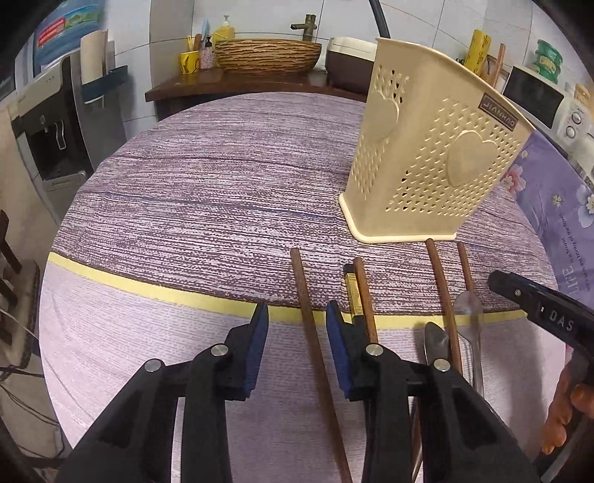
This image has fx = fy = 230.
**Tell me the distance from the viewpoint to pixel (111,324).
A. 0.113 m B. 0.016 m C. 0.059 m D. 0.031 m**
A

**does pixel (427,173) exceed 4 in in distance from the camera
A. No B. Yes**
B

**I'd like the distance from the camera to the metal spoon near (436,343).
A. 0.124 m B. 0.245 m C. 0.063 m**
A

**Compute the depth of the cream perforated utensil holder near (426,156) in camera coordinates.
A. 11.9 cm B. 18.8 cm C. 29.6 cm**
A

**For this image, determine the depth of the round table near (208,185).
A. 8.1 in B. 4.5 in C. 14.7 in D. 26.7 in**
A

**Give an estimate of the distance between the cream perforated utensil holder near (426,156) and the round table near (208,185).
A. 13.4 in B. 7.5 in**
B

